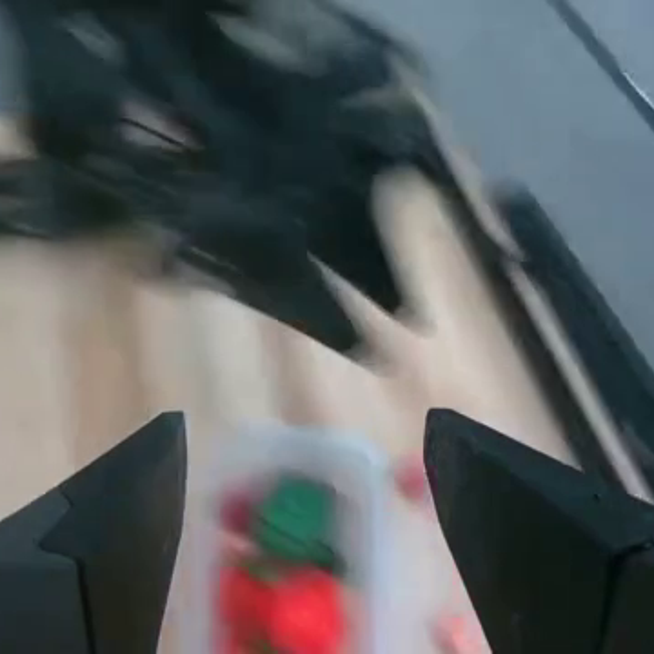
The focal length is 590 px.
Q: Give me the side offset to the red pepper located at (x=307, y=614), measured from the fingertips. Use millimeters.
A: Right 25 millimetres
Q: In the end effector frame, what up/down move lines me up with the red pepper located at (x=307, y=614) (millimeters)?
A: Down 239 millimetres
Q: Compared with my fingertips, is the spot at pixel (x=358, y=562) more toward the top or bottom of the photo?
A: Bottom
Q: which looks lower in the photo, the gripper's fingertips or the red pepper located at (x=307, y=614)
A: The red pepper located at (x=307, y=614)
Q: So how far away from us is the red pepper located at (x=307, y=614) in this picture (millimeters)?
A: 365 millimetres
